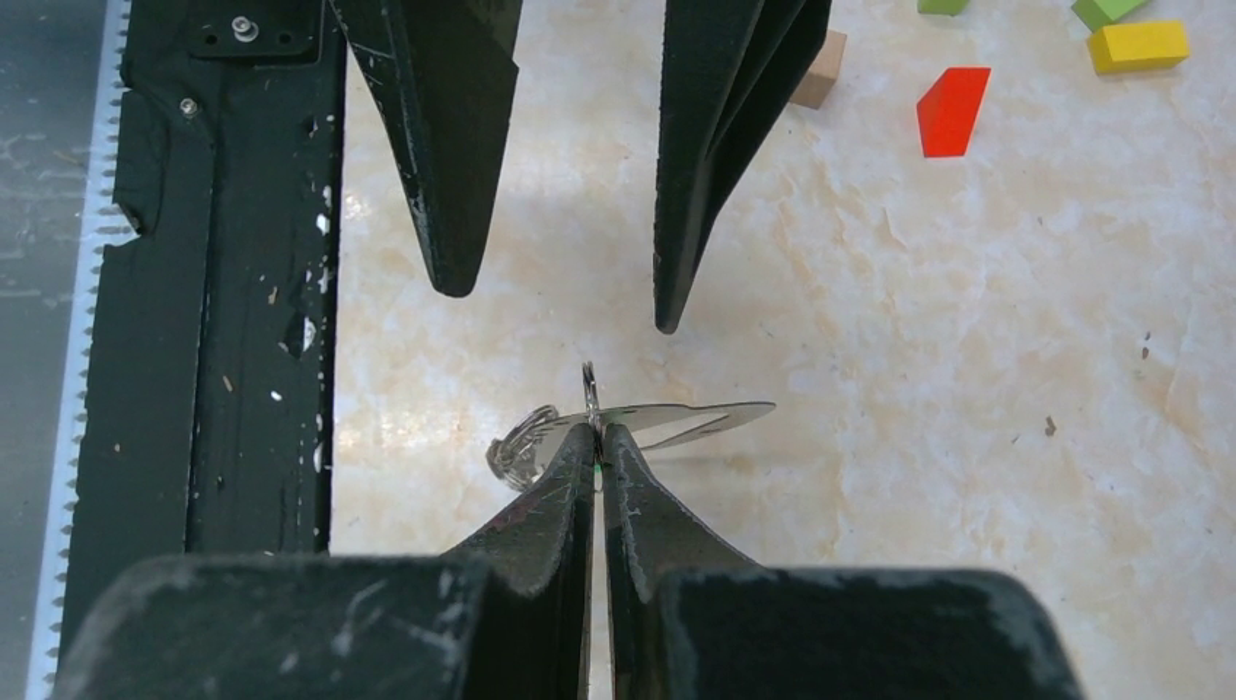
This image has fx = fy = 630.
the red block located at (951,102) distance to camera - 0.350 meters
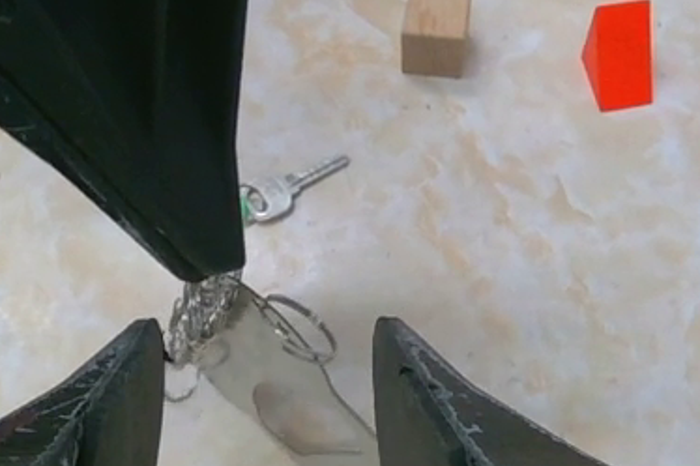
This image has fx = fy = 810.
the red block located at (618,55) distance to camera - 0.373 meters
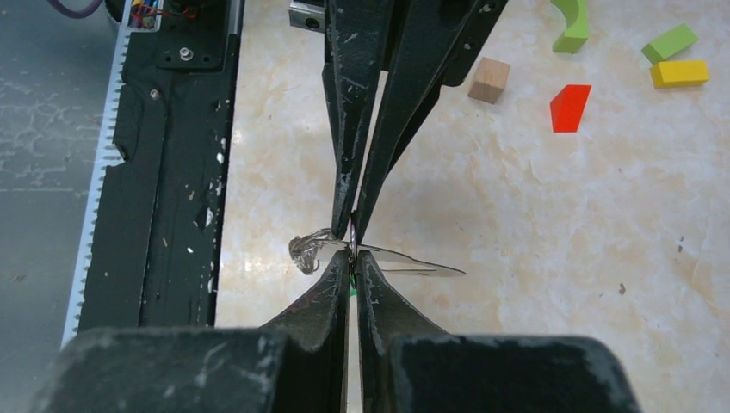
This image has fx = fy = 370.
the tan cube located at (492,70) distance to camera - 0.369 meters
